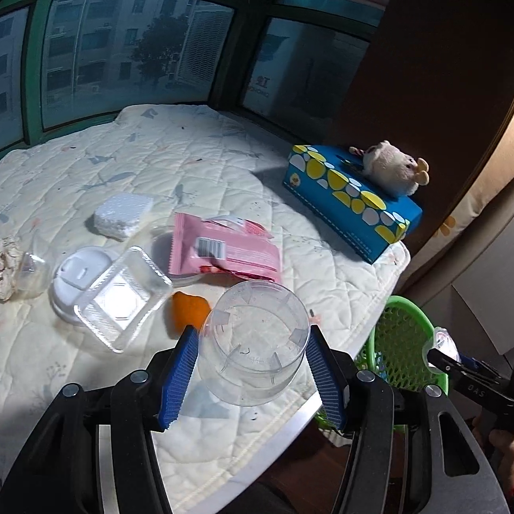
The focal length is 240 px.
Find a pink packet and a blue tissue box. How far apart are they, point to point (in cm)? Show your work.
Pink packet: pixel (203, 247), depth ≈ 23.9 cm
Blue tissue box: pixel (322, 175), depth ≈ 34.8 cm
Gap in the image plane ≈ 20.1 cm
Depth gap = 34.8 - 23.9 = 10.9 cm
Straight-line distance = √(gap in the image plane² + depth gap²) = √(20.1² + 10.9²) = 22.9 cm
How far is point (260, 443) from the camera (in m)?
0.167
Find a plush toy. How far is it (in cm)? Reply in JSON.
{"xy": [390, 168], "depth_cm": 30.2}
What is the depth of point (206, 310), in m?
0.217
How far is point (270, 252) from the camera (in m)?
0.274
